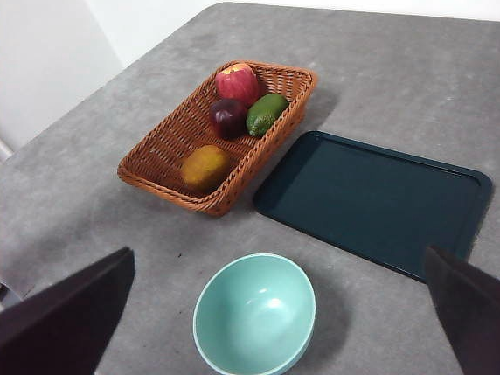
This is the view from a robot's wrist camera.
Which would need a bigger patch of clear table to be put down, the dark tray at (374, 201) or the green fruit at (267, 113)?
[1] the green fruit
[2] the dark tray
[2]
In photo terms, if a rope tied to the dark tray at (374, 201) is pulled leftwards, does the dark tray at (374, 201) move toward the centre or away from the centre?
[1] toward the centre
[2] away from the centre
[1]
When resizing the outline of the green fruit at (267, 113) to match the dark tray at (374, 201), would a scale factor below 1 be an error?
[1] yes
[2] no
[1]
